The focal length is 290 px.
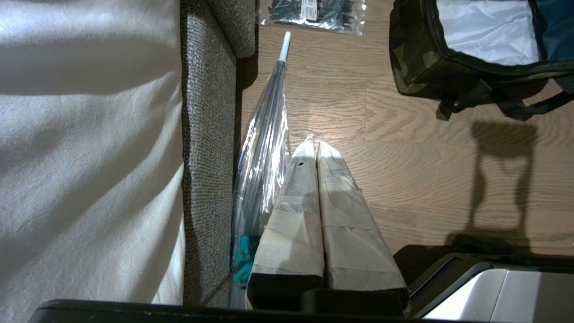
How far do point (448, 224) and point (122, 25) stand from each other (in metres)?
0.642

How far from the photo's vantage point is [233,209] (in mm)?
548

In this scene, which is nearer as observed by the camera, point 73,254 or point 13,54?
point 13,54

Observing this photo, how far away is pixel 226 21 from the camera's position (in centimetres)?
37.2

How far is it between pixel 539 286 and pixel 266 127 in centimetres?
48.3

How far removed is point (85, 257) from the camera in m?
0.166

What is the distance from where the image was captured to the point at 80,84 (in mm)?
157

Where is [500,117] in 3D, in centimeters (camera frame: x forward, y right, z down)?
(60.8, 44.9, -10.5)

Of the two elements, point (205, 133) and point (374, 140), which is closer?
point (205, 133)

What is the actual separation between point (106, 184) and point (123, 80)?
0.227 ft

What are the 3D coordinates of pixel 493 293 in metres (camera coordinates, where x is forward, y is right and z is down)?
(0.340, 0.242, 0.150)

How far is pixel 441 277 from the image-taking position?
38.2cm

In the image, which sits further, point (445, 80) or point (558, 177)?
point (558, 177)

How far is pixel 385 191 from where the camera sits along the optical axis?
0.608 m

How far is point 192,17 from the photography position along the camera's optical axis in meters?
0.303

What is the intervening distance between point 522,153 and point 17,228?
2.552 ft

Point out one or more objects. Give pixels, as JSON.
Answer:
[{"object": "clear plastic bag", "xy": [264, 147]}]

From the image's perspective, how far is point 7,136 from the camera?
0.124 meters
